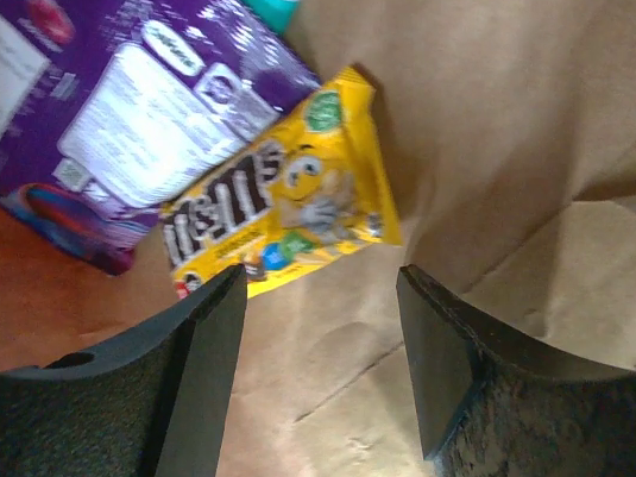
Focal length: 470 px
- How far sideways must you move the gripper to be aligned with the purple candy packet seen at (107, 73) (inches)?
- 3.2 inches left
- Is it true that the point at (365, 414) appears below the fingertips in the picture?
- yes
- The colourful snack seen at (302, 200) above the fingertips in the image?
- yes
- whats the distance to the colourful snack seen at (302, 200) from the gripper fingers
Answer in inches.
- 1.1 inches
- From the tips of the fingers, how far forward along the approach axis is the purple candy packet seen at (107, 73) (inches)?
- 2.9 inches
